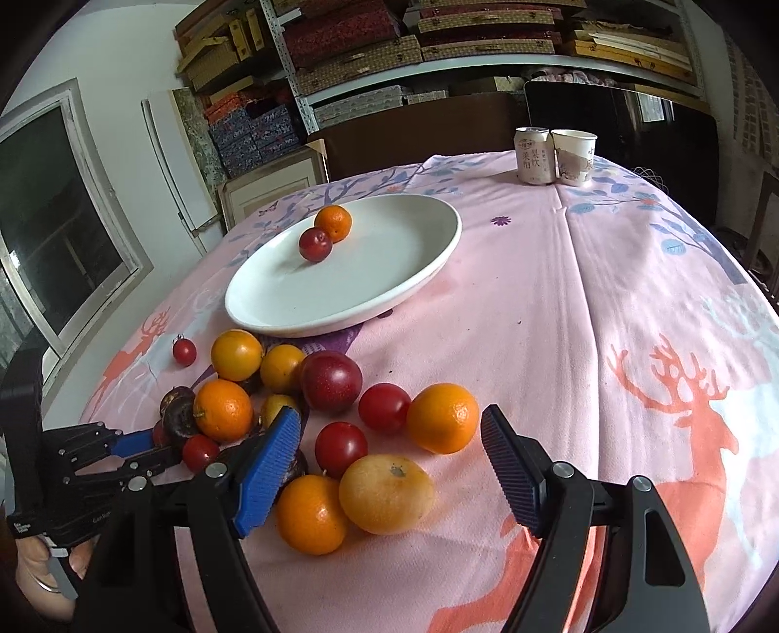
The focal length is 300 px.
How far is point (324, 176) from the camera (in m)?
1.145
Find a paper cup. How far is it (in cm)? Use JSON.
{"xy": [575, 157], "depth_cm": 32.2}
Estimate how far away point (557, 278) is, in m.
0.222
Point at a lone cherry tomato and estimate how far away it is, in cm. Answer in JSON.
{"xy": [184, 351], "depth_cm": 26.5}
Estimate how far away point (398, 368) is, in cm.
20.1
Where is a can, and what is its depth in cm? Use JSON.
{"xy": [533, 155], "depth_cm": 35.5}
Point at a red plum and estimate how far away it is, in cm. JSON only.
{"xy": [315, 245], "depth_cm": 31.3}
